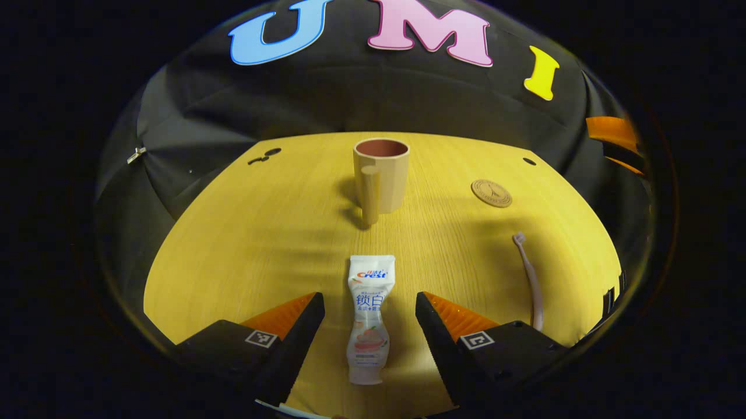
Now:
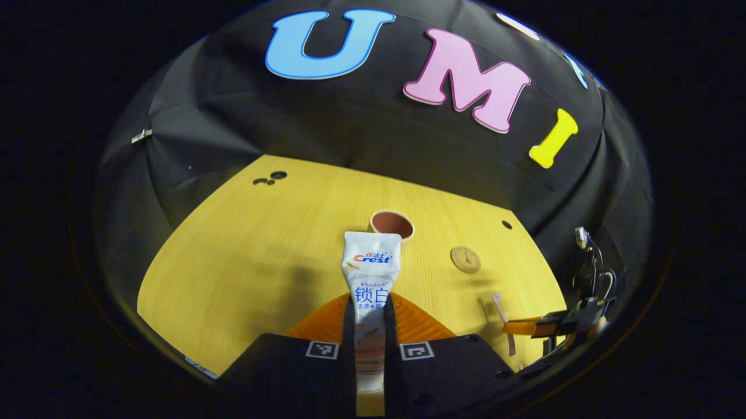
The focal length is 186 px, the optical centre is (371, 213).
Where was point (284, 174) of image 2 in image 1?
[278, 150]
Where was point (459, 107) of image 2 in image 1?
[431, 48]
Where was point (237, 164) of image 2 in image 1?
[234, 156]
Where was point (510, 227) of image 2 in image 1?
[534, 163]
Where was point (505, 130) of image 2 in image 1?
[488, 64]
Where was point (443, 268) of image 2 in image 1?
[467, 203]
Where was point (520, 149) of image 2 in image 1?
[513, 82]
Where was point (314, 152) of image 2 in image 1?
[305, 125]
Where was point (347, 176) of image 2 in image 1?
[342, 138]
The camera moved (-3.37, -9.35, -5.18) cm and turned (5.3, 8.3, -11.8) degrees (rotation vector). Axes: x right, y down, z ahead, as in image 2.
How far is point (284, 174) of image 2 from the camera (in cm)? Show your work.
Match in image 1: (278, 150)
Lens distortion: too large to triangulate
Depth by eye ≈ 49.7 cm
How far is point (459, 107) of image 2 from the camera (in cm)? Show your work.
Match in image 1: (431, 48)
Lens distortion: too large to triangulate
Depth by eye ≈ 38.6 cm
